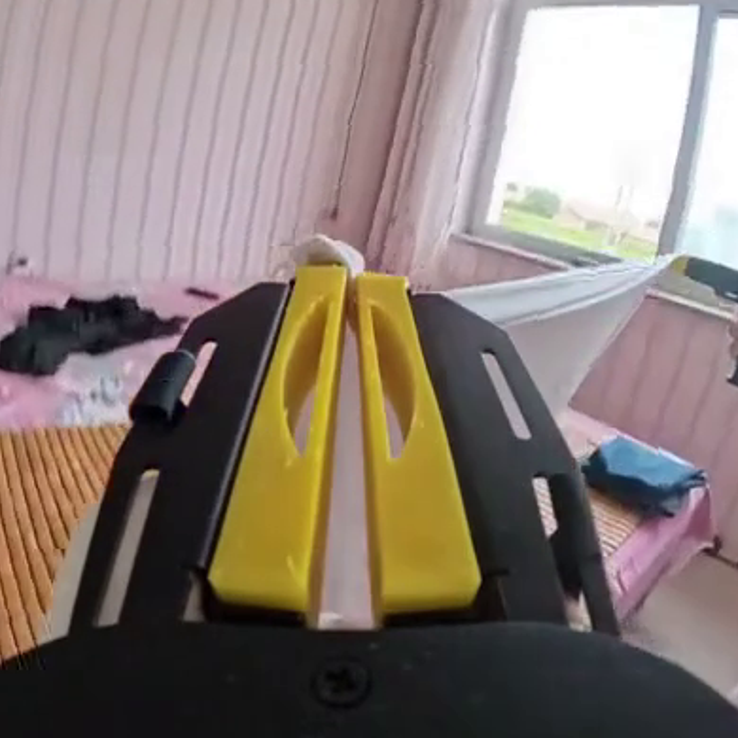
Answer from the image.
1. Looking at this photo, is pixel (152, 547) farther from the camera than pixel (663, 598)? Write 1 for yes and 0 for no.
0
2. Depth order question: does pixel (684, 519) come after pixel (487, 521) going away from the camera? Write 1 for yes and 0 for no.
1
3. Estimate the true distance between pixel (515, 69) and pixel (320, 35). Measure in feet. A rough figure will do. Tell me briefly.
Best guess: 4 feet.
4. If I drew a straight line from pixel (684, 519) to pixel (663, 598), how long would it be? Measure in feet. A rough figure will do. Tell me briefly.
2 feet or so.
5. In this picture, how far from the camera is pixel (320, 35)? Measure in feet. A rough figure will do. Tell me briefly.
Estimated at 7 feet.
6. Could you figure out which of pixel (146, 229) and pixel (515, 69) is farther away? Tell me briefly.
The more distant is pixel (515, 69).
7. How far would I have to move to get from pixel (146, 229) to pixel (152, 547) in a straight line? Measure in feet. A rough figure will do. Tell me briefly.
Approximately 8 feet.
